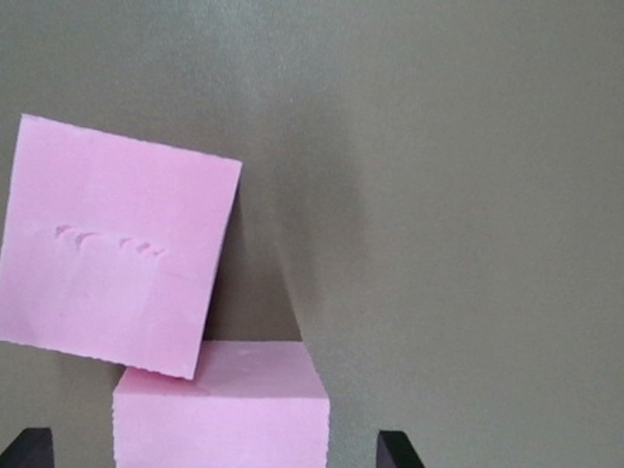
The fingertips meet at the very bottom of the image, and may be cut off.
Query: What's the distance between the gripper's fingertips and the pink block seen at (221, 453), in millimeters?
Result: Close to 8 millimeters.
